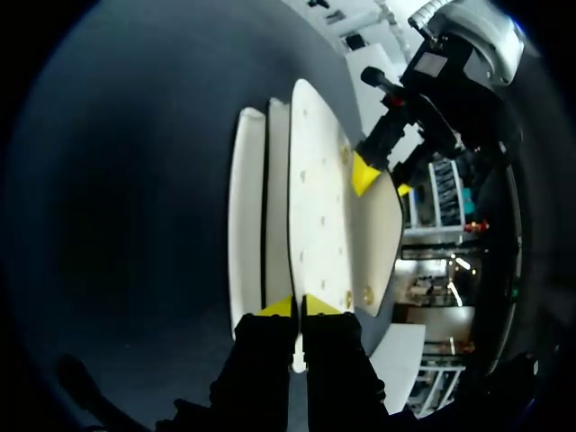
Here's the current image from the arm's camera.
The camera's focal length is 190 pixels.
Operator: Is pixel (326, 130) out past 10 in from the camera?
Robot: no
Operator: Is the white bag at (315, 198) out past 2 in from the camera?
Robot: yes
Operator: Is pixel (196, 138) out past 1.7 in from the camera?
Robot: yes
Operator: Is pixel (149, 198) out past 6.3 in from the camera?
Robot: no
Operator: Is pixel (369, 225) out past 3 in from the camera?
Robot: yes
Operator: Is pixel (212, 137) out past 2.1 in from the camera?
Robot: yes
